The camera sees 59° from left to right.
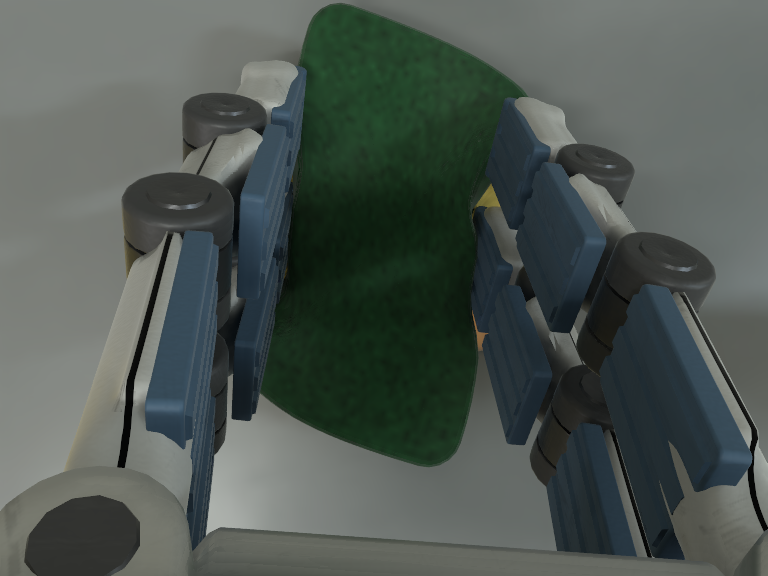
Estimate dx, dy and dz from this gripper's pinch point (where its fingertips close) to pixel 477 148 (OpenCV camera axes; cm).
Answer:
(2.0, -1.8, 1.2)

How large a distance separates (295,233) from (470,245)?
1.62 inches

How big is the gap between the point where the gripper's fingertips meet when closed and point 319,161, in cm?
2.4

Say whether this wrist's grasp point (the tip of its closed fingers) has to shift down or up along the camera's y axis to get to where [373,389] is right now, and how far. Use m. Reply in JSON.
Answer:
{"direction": "down", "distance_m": 0.039}

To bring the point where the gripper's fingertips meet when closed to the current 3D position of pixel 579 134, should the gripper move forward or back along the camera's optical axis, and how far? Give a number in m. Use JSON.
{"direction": "forward", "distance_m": 0.048}

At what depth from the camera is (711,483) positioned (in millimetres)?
72

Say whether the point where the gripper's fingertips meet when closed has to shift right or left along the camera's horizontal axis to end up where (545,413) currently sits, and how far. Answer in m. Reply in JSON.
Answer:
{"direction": "right", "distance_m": 0.030}

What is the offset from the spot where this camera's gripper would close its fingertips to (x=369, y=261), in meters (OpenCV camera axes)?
(-0.005, 0.009, 0.009)

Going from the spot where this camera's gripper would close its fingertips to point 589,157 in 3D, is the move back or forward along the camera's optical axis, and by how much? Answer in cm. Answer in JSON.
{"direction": "back", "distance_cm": 2.1}

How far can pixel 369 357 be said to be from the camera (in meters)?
0.157

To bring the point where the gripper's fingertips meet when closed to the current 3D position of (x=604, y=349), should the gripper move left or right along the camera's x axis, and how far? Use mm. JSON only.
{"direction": "right", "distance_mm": 32}

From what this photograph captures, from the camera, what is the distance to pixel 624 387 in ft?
0.316

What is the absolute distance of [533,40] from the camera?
194 millimetres

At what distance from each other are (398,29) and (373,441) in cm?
9.6

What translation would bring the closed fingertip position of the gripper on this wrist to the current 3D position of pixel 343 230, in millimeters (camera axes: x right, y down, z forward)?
(-11, 2, 8)

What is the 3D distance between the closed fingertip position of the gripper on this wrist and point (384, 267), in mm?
14

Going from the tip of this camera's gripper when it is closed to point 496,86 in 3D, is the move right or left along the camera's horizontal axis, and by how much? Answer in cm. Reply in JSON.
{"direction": "right", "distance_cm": 2.4}

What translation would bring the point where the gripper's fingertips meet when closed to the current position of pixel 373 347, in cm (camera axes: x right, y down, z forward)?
(-0.4, 2.9, 0.9)

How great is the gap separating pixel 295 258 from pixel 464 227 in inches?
1.58

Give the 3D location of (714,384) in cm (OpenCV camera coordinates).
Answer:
(3.8, 1.1, 7.9)
